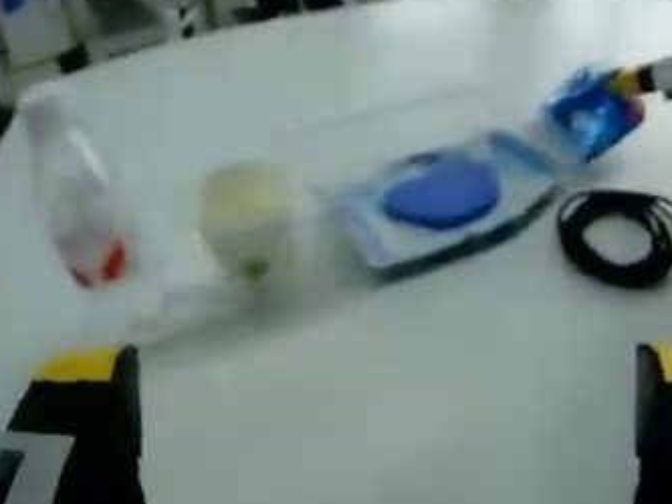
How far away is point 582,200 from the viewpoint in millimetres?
334

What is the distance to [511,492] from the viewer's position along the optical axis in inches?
7.12

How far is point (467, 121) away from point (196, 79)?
44.7 centimetres

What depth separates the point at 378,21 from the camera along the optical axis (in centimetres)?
83.5

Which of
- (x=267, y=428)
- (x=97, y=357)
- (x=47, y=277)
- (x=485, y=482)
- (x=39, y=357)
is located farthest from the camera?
(x=47, y=277)

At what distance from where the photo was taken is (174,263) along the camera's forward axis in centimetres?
33.0

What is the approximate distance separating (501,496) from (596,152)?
12.43 inches

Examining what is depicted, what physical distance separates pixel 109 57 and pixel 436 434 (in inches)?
91.03

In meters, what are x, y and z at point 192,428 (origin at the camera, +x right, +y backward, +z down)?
(-0.084, -0.227, 0.106)

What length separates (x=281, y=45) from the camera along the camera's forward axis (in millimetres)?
745

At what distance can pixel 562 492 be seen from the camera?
0.570 feet

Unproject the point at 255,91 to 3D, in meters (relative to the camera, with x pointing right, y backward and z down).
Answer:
(-0.119, -0.575, -0.224)

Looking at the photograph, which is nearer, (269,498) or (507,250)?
(269,498)

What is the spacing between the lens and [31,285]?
31.7 centimetres

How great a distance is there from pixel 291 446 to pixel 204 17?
3.075 metres

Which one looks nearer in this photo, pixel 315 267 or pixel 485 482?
pixel 485 482

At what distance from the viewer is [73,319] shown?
0.289 m

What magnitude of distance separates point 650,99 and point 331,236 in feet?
1.715

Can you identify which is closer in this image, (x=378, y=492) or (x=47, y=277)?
(x=378, y=492)

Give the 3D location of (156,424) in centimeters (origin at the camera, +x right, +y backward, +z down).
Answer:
(-10.8, -22.8, 10.8)

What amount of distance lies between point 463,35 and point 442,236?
0.594 metres

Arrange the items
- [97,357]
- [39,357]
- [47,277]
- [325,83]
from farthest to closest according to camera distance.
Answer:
[325,83]
[47,277]
[39,357]
[97,357]

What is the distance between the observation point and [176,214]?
1.233ft
